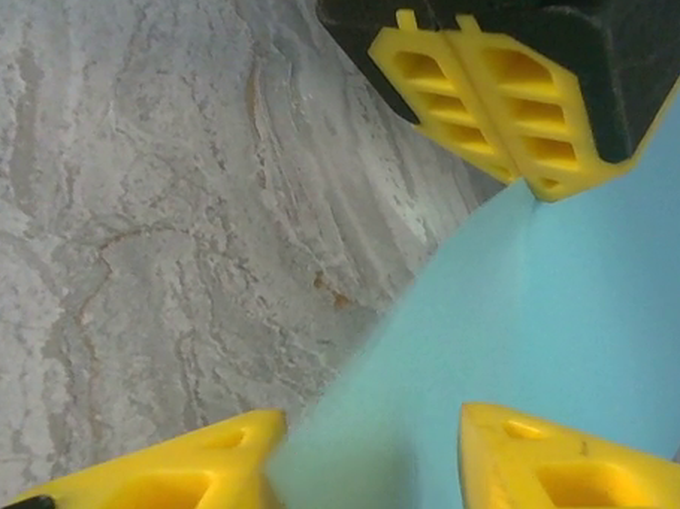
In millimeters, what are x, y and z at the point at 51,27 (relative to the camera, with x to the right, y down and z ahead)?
(-77, -61, 155)

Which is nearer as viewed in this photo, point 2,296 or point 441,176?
point 2,296

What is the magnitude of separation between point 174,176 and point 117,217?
1.7 centimetres

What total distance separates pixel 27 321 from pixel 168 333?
2.9 cm

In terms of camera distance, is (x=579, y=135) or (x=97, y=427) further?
(x=97, y=427)

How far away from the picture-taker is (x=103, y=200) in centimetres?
14.3

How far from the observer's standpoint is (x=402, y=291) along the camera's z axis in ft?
0.51

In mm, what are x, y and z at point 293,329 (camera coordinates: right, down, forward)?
(-11, 18, 145)

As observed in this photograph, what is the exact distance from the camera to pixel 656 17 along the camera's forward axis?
0.261ft

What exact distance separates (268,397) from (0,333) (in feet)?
0.19

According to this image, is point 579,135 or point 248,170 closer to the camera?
point 579,135

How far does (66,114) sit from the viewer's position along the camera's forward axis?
0.15 meters

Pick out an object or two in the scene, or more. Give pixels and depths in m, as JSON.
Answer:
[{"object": "paper", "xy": [606, 333], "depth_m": 0.153}]

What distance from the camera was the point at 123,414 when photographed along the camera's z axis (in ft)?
0.42

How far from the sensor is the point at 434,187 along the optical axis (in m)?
0.17

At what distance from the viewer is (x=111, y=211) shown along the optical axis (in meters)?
0.14

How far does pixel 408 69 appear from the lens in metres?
0.10

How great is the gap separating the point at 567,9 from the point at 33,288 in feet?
0.40
